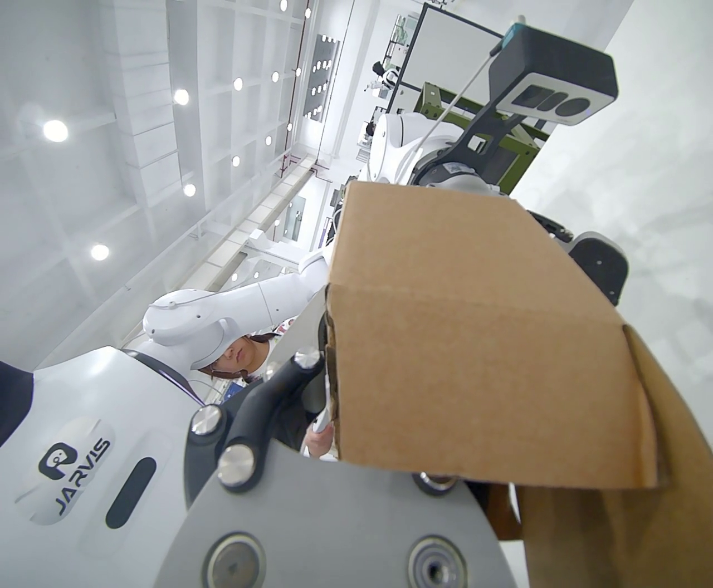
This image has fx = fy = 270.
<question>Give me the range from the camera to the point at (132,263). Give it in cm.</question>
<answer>408.0 centimeters</answer>
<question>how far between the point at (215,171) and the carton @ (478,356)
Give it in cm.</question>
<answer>602.7 centimeters</answer>
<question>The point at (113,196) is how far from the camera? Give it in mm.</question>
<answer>3542 millimeters</answer>
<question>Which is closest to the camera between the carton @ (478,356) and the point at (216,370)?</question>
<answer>the carton @ (478,356)</answer>
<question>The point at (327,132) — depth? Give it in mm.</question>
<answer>6214 millimeters</answer>
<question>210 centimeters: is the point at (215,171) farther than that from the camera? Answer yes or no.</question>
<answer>yes</answer>
